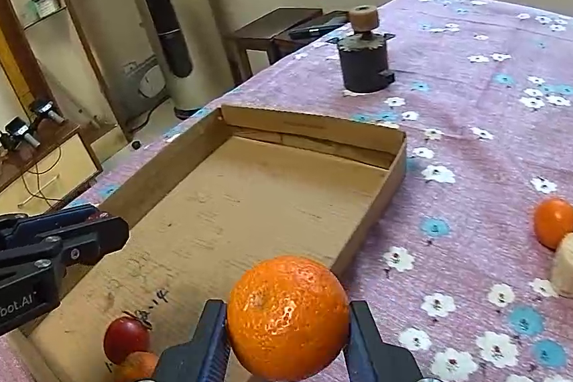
(1) If detections are sorted by top-left-origin y in ascending order, which comes first, the smaller orange fruit at [553, 217] or the cherry tomato at [125, 335]?
A) the smaller orange fruit B) the cherry tomato
Solution: A)
(2) Which horizontal direction in the image must a gripper holding the small orange at [289, 317] go to deliver it to the cherry tomato at [125, 335], left or right?
A) right B) left
Solution: B)
(3) Moving the smaller orange fruit at [553, 217] away from the photo's centre by pulling: which side is the puller on, left or right?
A) right B) left
Solution: A)
(4) Would the small orange at [289, 317] lead if the small orange at [289, 317] and the smaller orange fruit at [553, 217] got reeled in toward the camera together?
A) no B) yes
Solution: B)
(5) When the smaller orange fruit at [553, 217] is spotted after the small orange at [289, 317] during a straight side-to-side glance across the photo, toward which side, right or left, is the glance moving?
A) left B) right
Solution: B)
